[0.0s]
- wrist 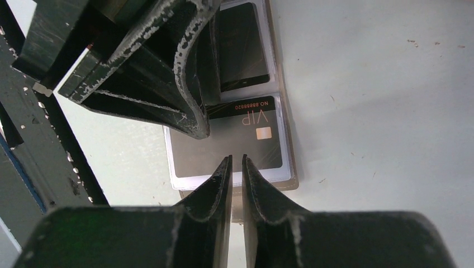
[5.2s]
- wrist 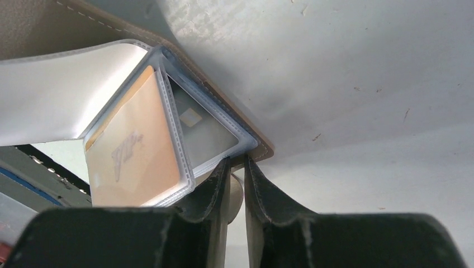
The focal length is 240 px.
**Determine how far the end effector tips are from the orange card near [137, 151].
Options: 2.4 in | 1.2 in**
2.4 in

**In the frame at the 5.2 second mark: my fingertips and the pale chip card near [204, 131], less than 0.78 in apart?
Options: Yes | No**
No

